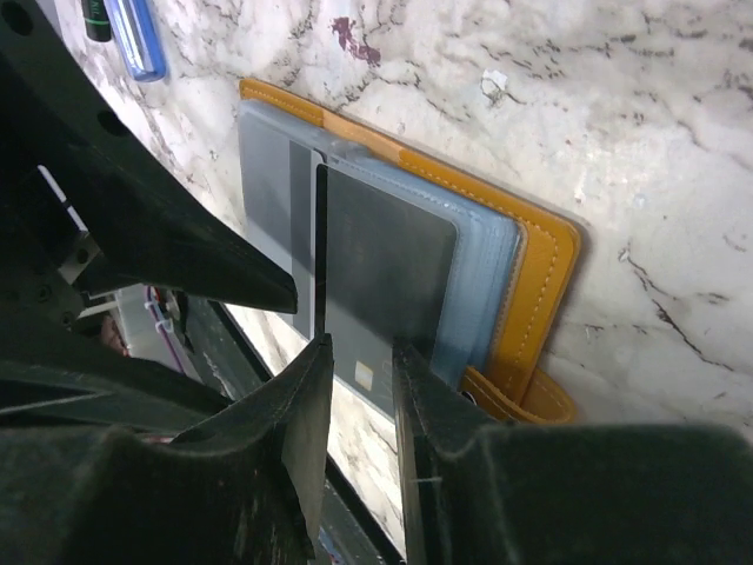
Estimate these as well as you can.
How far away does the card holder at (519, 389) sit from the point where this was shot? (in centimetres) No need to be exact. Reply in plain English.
13 centimeters.
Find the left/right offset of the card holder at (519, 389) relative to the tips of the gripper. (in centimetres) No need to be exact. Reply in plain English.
My estimate is 4 centimeters to the right.
